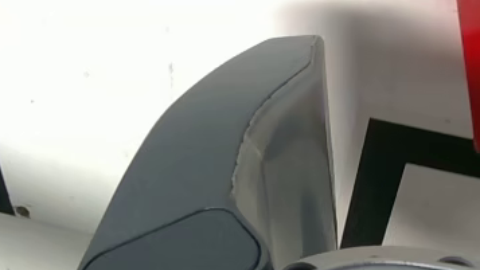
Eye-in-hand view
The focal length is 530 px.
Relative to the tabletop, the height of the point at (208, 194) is 0.111 m.
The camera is 0.164 m above the tabletop.
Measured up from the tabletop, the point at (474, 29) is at 0.042 m.
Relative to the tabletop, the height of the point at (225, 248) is 0.120 m.
